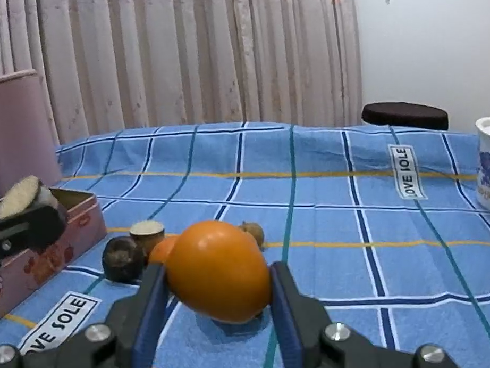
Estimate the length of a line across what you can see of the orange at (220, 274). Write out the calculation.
Physical size ~ 3.1 cm
Edges: (205, 314), (239, 229)
Apparent size = sqrt((239 - 205)**2 + (314 - 229)**2) = 92 px
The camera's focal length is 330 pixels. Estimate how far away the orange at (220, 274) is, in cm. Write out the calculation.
Depth = focal length * physical size / apparent size = 330 * 3.1 / 92 = 11.1 cm
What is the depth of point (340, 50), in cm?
212.9
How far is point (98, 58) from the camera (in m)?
1.11
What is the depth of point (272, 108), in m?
1.79
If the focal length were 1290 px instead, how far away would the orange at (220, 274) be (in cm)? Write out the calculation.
Depth = focal length * physical size / apparent size = 1290 * 3.1 / 92 = 43.5 cm
